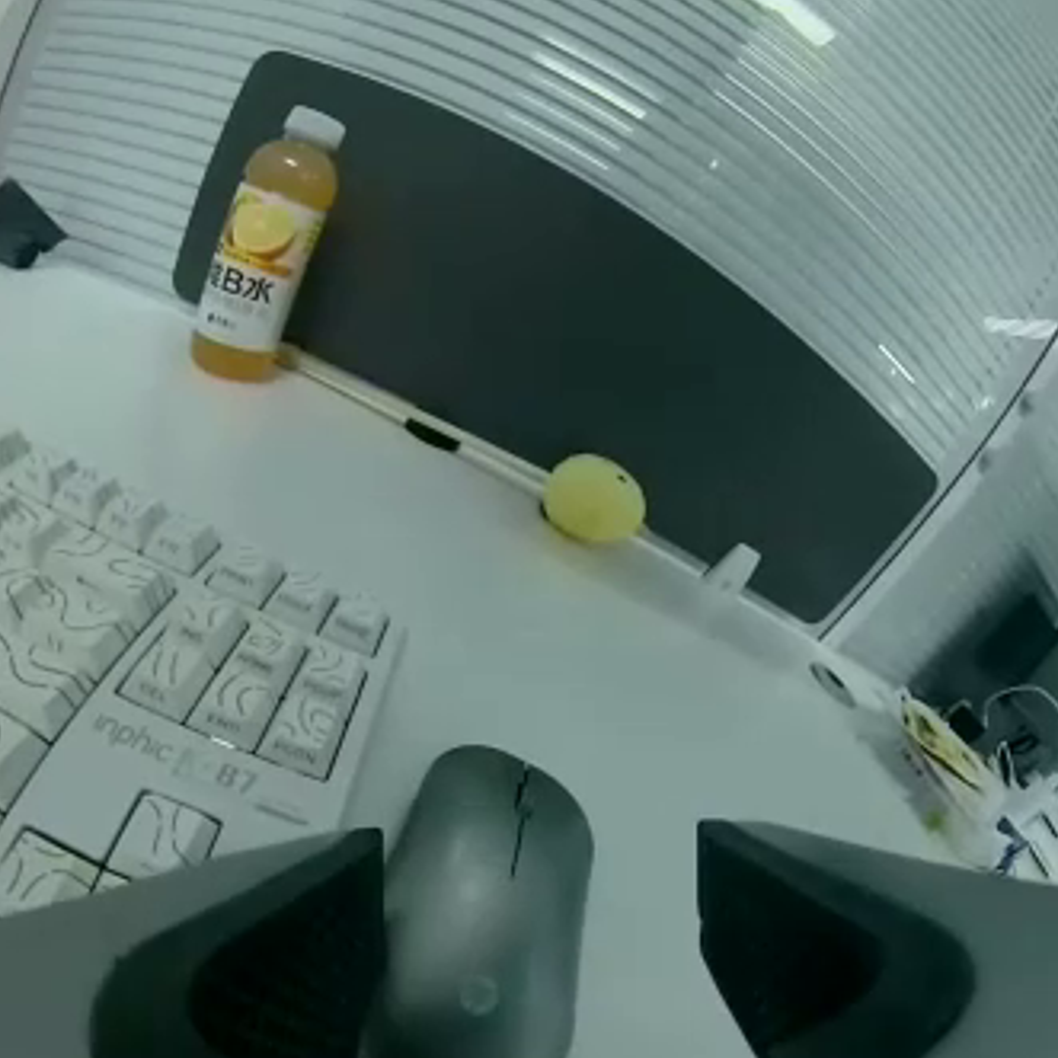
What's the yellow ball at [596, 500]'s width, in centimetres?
8.0
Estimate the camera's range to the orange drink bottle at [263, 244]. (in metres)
0.236
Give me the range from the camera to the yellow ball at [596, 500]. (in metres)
0.363
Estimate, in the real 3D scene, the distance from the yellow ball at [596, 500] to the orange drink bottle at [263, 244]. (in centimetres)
28.9
